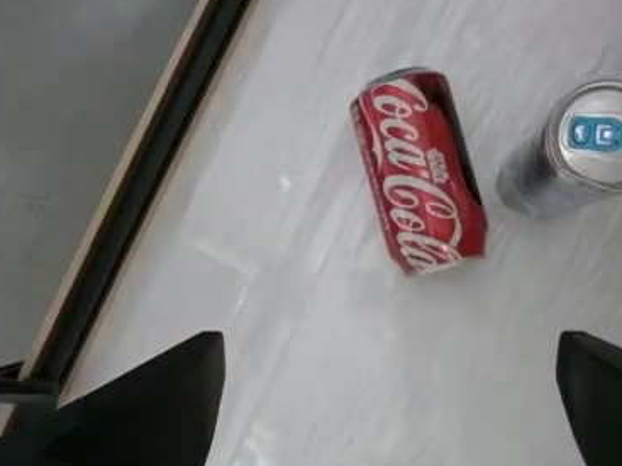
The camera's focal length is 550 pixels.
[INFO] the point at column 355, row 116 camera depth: 34.9 cm
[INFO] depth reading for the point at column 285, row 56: 40.9 cm
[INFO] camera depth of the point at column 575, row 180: 24.3 cm
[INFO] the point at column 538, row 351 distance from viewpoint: 36.7 cm
